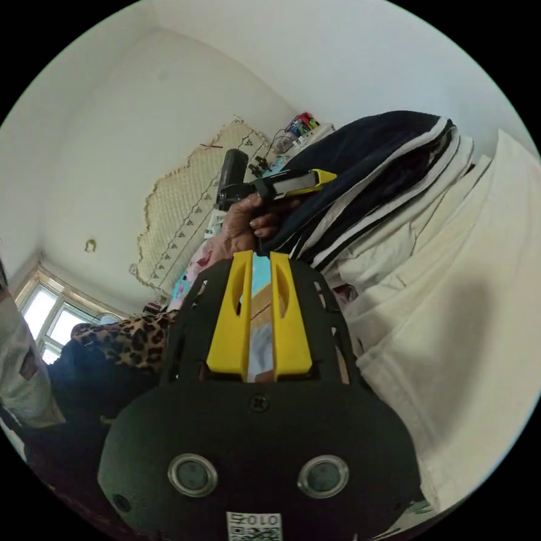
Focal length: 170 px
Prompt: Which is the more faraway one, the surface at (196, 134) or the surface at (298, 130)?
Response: the surface at (298, 130)

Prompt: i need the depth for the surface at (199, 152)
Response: 1.45 m

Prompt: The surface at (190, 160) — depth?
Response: 1.46 m

